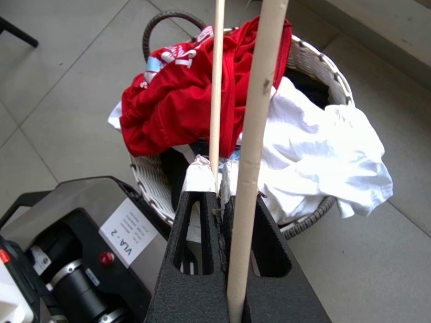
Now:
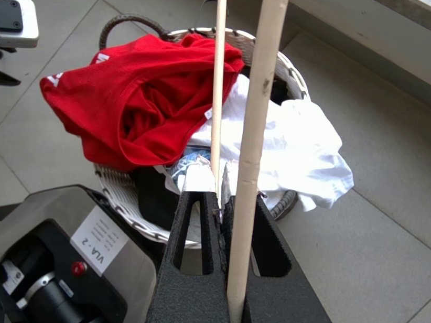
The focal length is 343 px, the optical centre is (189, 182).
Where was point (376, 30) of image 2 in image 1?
[422, 37]
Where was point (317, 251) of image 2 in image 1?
[343, 258]
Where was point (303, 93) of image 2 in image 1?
[348, 99]
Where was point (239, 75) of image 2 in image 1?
[283, 78]
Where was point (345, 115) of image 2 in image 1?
[381, 123]
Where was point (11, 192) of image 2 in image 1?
[41, 179]
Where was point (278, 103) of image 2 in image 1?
[321, 107]
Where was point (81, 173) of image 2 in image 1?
[110, 164]
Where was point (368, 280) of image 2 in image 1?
[394, 291]
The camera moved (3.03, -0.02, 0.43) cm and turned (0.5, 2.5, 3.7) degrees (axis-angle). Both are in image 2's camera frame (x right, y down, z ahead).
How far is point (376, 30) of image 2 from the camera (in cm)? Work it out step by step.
Match in image 1: (422, 37)
Lens distortion: small
Without the rotation = (422, 37) rotated by (-0.5, -2.5, -3.7) degrees = (391, 31)
Disparity in x = 391 - 376 = 15 px
Pixels from centre = 391 - 189 = 202 px
Depth = (focal length * move right - pixels from centre * move ahead) / disparity = (343 * 3.03 - 202 * 0.43) / 15 = (1039.29 - 86.86) / 15 = 952.43 / 15 = 63.5 cm
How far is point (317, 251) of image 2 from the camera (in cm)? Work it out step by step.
Match in image 1: (343, 258)
Lens distortion: small
Without the rotation = (343, 258) rotated by (-0.5, -2.5, -3.7) degrees = (330, 250)
Disparity in x = 330 - 317 = 13 px
Pixels from centre = 330 - 189 = 141 px
Depth = (focal length * move right - pixels from centre * move ahead) / disparity = (343 * 3.03 - 141 * 0.43) / 13 = (1039.29 - 60.63) / 13 = 978.66 / 13 = 75.3 cm
